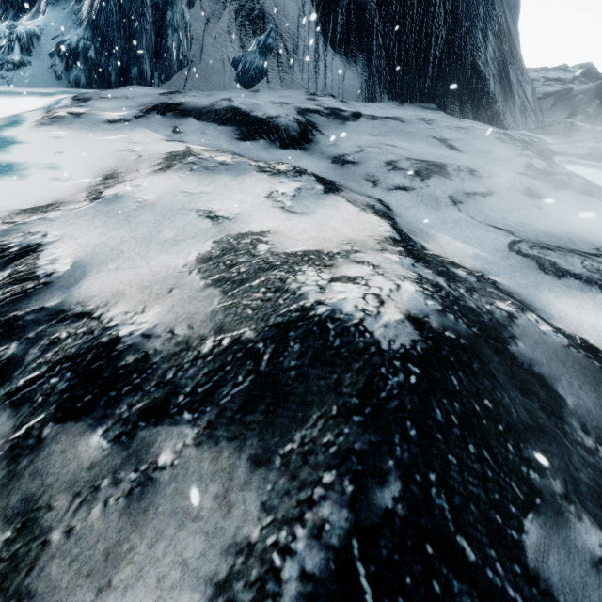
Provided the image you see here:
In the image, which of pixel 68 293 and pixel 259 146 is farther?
pixel 259 146

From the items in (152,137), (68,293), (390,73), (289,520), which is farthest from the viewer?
(390,73)

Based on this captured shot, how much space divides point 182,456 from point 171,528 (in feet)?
1.01

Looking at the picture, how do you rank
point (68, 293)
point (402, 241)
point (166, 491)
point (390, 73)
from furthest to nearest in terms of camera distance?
1. point (390, 73)
2. point (402, 241)
3. point (68, 293)
4. point (166, 491)

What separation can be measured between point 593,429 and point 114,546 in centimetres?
289

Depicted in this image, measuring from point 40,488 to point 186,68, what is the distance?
15671mm

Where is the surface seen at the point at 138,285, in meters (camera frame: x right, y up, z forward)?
(-1.44, 0.14, 2.66)

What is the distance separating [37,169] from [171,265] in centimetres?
456

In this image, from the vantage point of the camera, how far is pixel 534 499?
1.61 metres

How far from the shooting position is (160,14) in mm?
11828

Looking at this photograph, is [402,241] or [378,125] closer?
[402,241]

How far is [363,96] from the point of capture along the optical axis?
1384 cm

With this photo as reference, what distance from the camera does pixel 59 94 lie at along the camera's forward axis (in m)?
10.2

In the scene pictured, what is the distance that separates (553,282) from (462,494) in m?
3.60

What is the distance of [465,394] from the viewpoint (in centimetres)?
181

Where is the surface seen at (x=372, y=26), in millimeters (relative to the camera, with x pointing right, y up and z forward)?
(3354, 12782, 14031)

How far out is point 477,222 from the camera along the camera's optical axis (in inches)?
204

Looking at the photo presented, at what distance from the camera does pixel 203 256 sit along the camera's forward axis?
3.00 m

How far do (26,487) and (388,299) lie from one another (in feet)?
7.92

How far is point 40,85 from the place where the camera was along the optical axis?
10000 mm

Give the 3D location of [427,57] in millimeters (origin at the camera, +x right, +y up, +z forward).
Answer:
(6147, 11814, 14625)

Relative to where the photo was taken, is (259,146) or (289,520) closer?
(289,520)

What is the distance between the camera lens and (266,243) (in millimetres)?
3082
